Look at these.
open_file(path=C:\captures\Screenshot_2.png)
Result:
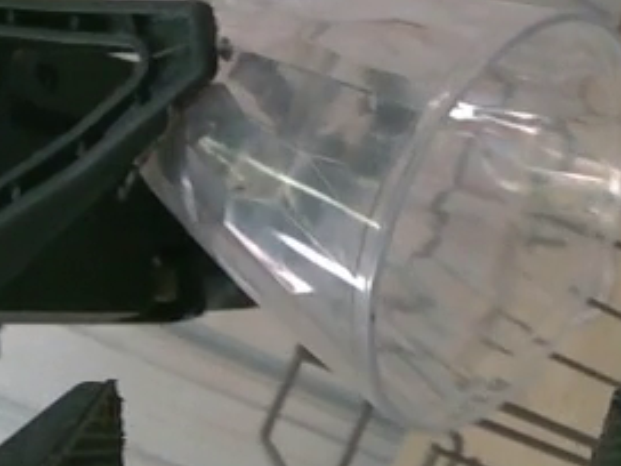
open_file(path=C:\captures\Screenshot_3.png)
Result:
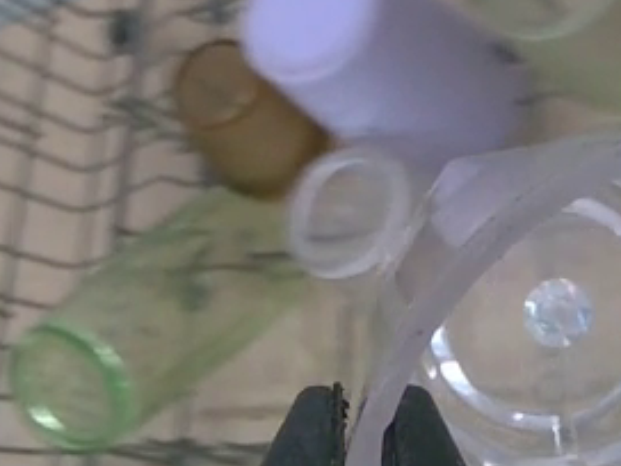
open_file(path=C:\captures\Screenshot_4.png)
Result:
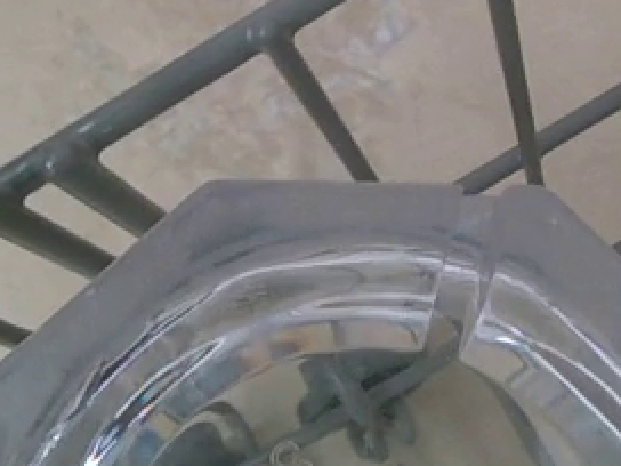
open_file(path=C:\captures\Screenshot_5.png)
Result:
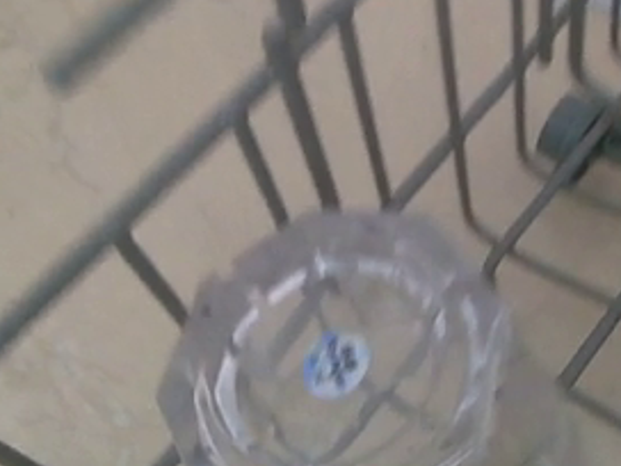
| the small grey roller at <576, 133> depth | 30 centimeters |
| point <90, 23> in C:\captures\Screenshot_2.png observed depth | 17 centimeters |
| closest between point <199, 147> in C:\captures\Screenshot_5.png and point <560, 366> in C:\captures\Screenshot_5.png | point <199, 147> in C:\captures\Screenshot_5.png |
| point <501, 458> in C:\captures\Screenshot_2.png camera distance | 63 centimeters |
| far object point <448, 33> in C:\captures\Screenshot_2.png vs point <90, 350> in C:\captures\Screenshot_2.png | point <90, 350> in C:\captures\Screenshot_2.png |
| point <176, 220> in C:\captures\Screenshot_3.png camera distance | 46 centimeters |
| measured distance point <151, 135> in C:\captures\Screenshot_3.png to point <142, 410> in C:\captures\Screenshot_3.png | 29 centimeters |
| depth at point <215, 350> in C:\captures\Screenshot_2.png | 78 centimeters |
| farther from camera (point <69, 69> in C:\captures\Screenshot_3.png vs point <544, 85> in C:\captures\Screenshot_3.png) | point <69, 69> in C:\captures\Screenshot_3.png |
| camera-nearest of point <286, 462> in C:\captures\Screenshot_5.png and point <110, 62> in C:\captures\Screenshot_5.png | point <286, 462> in C:\captures\Screenshot_5.png |
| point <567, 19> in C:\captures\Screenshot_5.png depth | 26 centimeters |
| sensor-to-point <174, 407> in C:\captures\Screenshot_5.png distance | 17 centimeters |
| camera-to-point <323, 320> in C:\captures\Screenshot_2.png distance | 15 centimeters |
